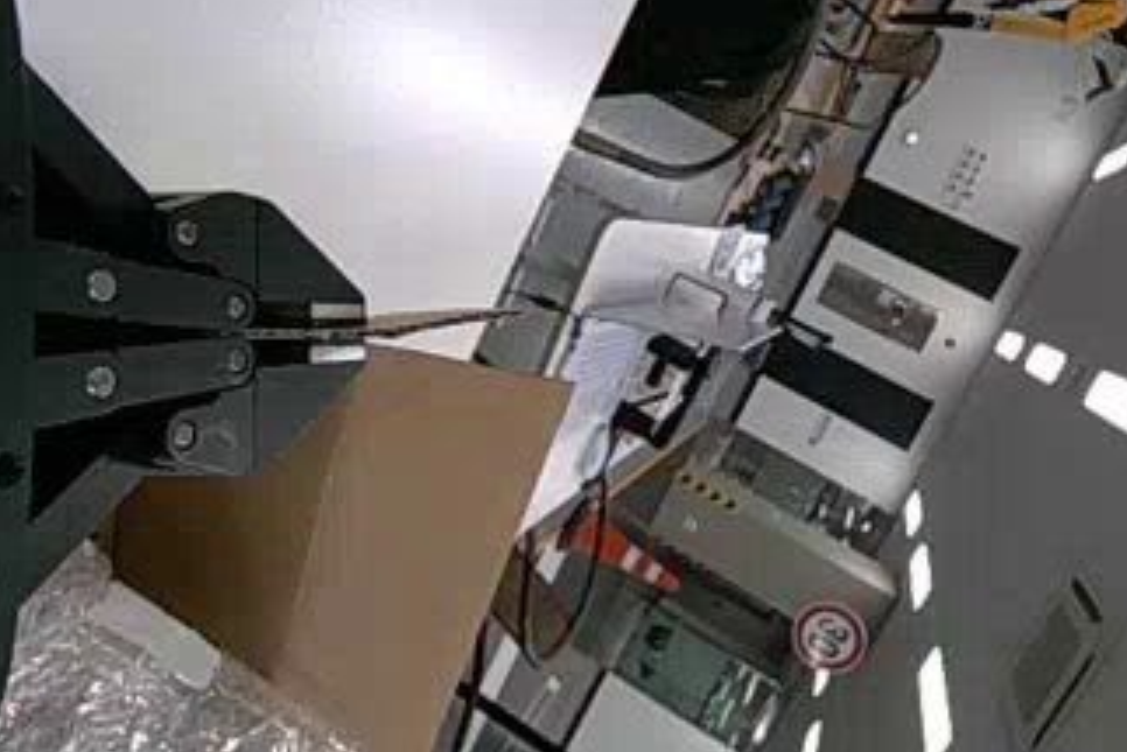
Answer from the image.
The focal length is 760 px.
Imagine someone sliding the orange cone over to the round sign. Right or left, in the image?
right

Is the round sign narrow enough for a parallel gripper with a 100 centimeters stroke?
Yes

